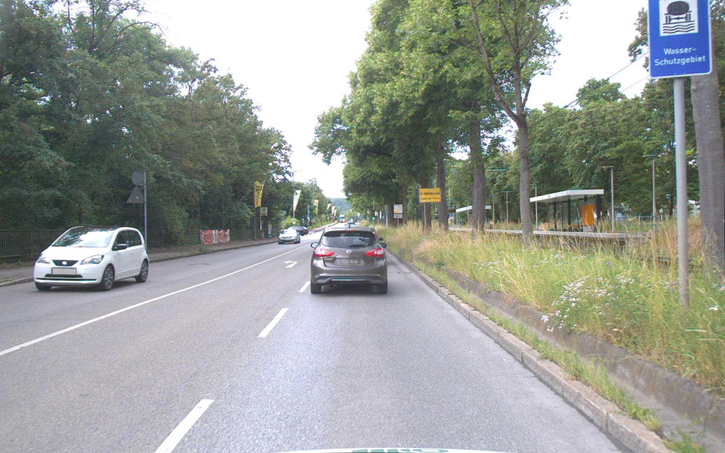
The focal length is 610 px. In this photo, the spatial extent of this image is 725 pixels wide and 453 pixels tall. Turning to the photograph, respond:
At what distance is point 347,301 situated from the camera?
486 inches

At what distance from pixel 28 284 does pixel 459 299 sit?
11.2 m

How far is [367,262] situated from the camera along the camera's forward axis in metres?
13.2

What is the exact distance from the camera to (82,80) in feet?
79.0

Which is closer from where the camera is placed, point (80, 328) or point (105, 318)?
point (80, 328)

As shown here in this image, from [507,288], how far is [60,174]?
60.4 ft

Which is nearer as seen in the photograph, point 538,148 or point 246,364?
point 246,364

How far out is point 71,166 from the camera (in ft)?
75.6

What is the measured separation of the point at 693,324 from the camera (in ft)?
14.8

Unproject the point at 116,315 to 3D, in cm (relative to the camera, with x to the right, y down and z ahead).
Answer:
(-419, 146, 1015)

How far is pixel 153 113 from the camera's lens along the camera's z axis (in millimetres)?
28100

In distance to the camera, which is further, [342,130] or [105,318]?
[342,130]

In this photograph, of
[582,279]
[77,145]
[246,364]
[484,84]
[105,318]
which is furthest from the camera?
[77,145]

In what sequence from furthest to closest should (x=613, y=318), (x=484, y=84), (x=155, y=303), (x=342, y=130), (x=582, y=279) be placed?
(x=342, y=130)
(x=484, y=84)
(x=155, y=303)
(x=582, y=279)
(x=613, y=318)

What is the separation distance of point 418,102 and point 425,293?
26.0 feet

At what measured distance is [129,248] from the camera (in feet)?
51.1

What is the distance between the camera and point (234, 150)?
4621cm

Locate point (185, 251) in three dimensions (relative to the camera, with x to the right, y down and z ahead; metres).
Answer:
(-10.35, 1.56, 34.48)

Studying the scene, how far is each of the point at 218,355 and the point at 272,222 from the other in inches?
2864

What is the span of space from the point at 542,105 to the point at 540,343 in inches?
2170

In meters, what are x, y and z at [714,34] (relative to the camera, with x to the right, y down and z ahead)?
(3.00, -1.56, 5.28)

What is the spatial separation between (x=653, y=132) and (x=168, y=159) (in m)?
35.0

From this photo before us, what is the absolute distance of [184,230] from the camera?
3868cm
